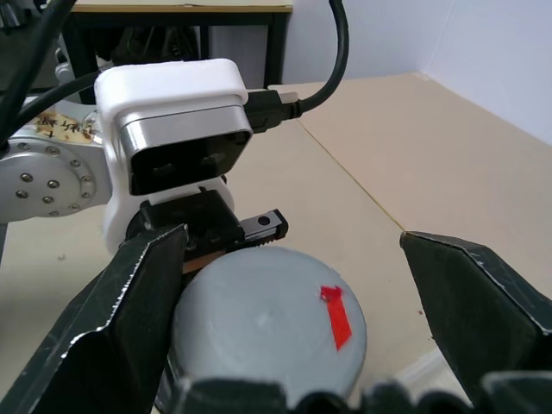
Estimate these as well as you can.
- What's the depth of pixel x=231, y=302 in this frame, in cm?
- The camera is 8.3cm from pixel x=231, y=302.
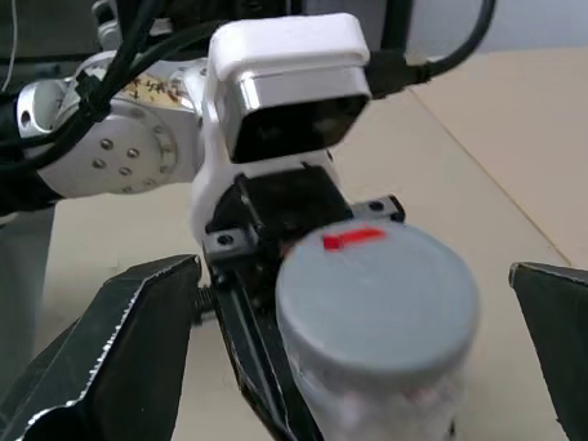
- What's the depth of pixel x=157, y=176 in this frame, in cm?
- The camera is 25.7cm from pixel x=157, y=176.
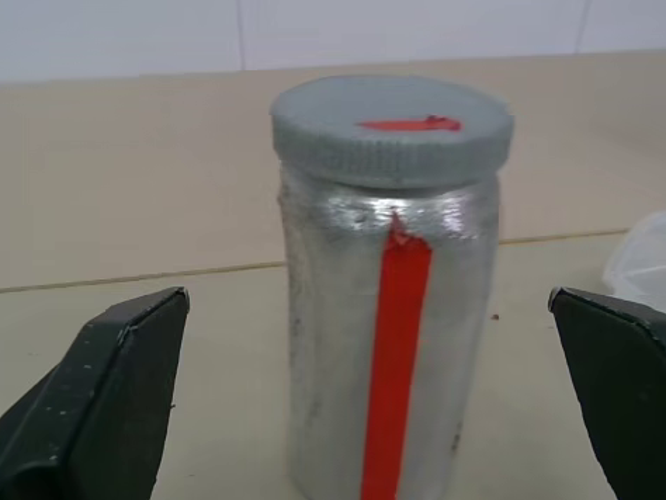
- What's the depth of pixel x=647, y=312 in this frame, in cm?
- The camera is 8.2cm from pixel x=647, y=312.
